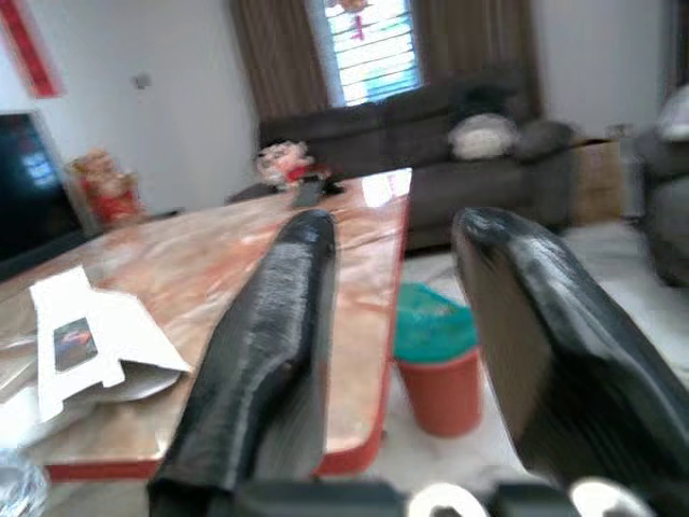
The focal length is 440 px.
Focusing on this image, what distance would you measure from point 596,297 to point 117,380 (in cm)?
36.1

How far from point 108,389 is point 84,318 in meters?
0.171

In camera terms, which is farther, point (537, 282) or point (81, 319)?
point (81, 319)

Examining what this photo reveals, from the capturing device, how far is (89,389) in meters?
0.339

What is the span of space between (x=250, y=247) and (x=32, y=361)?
328 mm

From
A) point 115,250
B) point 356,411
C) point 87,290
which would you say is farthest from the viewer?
point 115,250

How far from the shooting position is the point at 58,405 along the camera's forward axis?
12.57 inches

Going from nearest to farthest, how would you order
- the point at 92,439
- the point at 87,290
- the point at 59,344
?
the point at 92,439, the point at 59,344, the point at 87,290

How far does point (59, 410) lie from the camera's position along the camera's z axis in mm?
320

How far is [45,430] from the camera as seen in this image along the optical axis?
34.5cm

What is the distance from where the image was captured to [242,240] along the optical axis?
2.500ft

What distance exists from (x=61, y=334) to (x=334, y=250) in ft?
1.534

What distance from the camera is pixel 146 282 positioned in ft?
2.199

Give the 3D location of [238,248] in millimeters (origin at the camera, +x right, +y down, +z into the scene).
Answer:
(-166, -7, 724)

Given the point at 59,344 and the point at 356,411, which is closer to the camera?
the point at 356,411

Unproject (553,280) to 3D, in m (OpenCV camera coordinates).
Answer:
(0.031, 0.004, 0.062)

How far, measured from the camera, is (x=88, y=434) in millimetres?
337

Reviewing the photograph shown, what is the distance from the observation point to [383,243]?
1.886 ft

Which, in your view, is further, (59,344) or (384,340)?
(59,344)

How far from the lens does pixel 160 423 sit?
0.328 metres

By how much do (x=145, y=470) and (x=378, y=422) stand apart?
0.530 feet

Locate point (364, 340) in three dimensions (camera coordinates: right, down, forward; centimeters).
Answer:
(2.2, 7.4, 36.5)

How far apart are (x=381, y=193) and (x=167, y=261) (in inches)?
16.39
